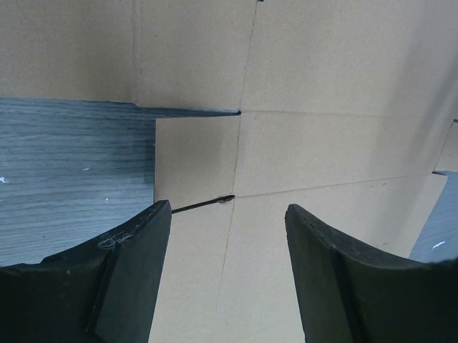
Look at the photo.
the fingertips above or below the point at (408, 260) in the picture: Above
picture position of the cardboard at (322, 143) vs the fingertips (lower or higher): Higher
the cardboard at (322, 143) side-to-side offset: Right: 8 centimetres
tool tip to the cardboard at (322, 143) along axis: 8 centimetres
